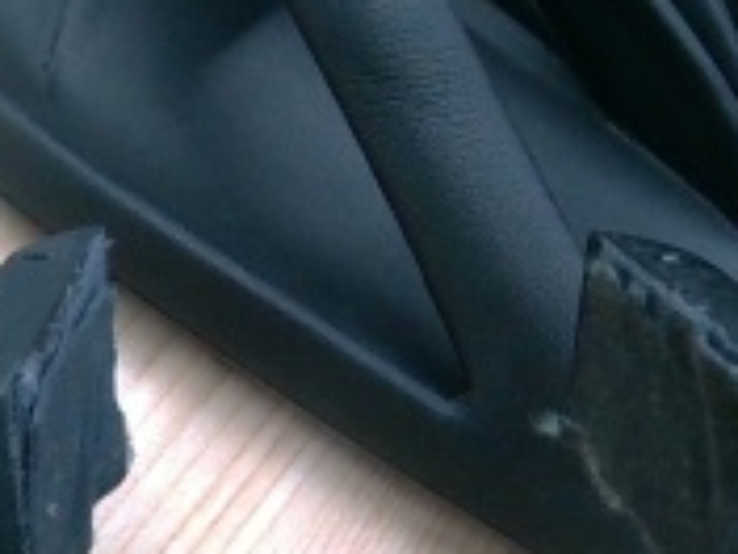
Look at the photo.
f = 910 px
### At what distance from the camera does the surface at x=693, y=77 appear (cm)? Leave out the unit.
20.2

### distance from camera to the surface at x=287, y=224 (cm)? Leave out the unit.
16.9

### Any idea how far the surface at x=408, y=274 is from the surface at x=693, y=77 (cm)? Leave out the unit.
7.9

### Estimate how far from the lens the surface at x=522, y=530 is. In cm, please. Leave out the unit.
17.4

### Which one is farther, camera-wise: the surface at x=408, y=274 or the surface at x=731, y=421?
surface at x=408, y=274

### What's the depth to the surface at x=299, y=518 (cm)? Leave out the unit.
16.6

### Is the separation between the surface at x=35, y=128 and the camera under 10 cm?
Nope

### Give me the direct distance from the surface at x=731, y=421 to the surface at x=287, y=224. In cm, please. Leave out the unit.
10.5

